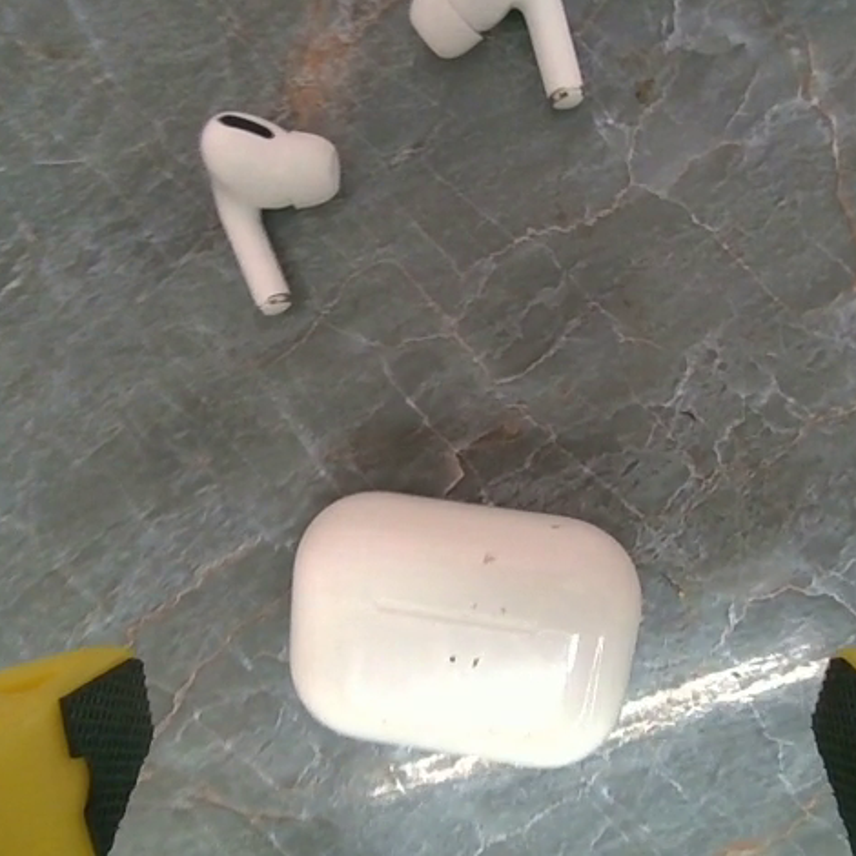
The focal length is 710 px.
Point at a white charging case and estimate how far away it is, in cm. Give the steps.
Pixel: (468, 629)
Endpoints: (292, 600), (630, 656)
Size in the image = √((630 − 292)² + (656 − 600)²) = 343 px
True size ≈ 5.7 cm
Depth = focal length × true size ÷ size in the image = 710 × 5.7 ÷ 343 = 11.8 cm
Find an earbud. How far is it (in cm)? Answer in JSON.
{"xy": [263, 164], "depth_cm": 11.6}
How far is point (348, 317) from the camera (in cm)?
13.1
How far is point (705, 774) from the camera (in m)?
0.136
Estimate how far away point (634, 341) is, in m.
0.127
